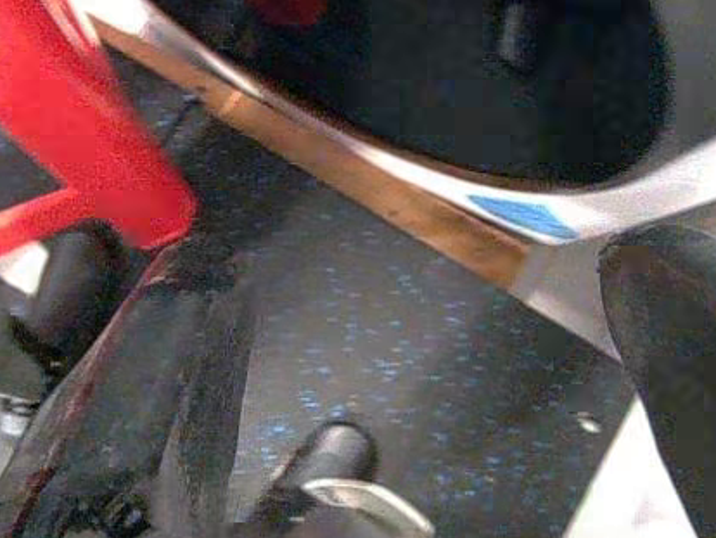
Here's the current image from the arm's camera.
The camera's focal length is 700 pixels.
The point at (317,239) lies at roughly 26.1 inches from the camera.
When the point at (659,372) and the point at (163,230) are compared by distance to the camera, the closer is the point at (659,372).
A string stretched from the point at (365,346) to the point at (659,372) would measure 22.3 inches.
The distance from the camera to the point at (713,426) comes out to 3.1 inches.
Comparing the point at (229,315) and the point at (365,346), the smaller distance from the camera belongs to the point at (229,315).
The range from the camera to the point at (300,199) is 26.3 inches.
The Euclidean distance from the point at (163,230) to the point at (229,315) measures 22.7 inches.
